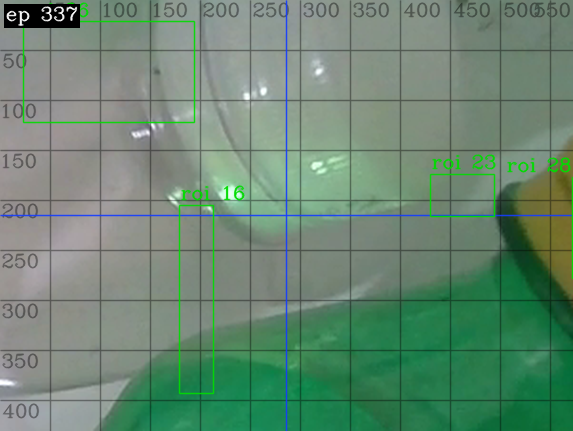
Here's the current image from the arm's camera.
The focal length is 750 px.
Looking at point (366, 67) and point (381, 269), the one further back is point (381, 269).
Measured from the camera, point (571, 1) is 92 mm away.
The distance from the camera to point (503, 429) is 62 mm.
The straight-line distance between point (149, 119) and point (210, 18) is 11 mm.
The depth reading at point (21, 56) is 74 mm.
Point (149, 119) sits 72 mm from the camera.
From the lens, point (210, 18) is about 70 mm away.
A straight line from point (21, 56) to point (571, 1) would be 62 mm long.
